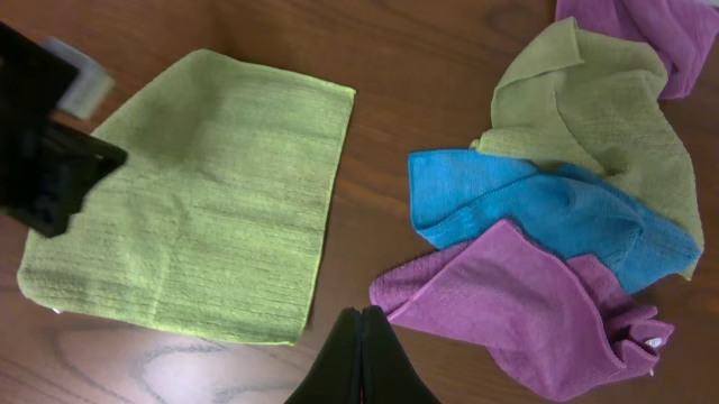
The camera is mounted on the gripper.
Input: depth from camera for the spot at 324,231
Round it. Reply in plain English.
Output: The spot at 324,231 appears at a camera distance of 39 cm.
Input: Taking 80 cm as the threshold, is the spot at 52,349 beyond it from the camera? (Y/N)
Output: N
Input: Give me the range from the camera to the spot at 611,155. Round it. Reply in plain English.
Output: Relative to the camera, the spot at 611,155 sits at a depth of 36 cm.
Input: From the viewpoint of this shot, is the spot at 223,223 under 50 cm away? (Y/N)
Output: Y
